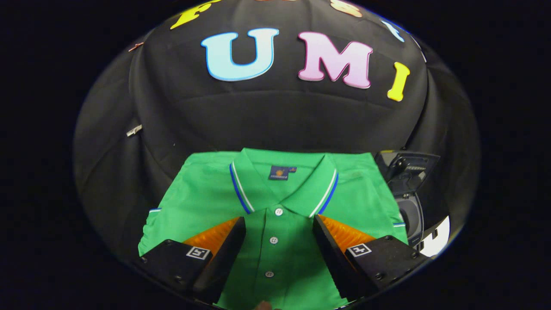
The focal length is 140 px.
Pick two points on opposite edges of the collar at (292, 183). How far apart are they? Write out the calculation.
Real size ≈ 15.1 cm
Opposite edges: (232, 180), (336, 186)
Size in the image = √((336 - 232)² + (186 - 180)²) = 104 px
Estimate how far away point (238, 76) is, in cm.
47.9
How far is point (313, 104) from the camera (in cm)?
60.2
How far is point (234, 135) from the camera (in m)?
0.702
